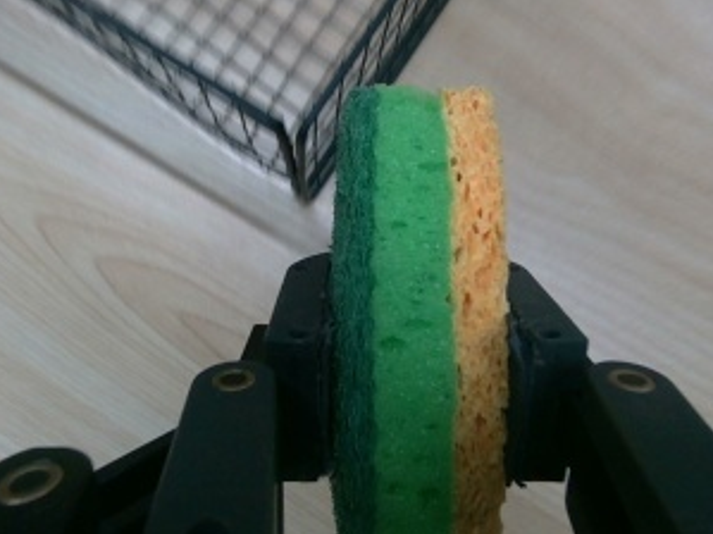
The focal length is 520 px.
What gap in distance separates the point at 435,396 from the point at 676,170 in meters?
0.19

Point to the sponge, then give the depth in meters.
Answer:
(420, 308), 0.073 meters

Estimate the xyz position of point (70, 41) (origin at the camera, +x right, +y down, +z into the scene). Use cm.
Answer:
(-11.6, -9.1, 20.8)

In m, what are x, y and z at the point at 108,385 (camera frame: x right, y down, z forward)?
(-0.092, 0.044, 0.192)

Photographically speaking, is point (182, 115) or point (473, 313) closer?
point (473, 313)

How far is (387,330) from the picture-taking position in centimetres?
7.3

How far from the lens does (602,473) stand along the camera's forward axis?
0.208ft

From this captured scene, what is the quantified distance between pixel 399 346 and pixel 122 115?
7.06 inches

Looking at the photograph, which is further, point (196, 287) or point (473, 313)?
point (196, 287)

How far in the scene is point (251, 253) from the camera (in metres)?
0.20

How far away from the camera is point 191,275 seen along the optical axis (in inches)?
7.79

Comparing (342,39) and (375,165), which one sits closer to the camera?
(375,165)

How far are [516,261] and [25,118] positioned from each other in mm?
202

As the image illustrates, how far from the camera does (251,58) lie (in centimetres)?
20.8

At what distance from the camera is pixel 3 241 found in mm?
197

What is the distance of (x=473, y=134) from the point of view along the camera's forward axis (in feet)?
0.27

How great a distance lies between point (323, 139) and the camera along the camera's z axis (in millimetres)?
206

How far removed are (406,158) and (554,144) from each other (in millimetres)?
155
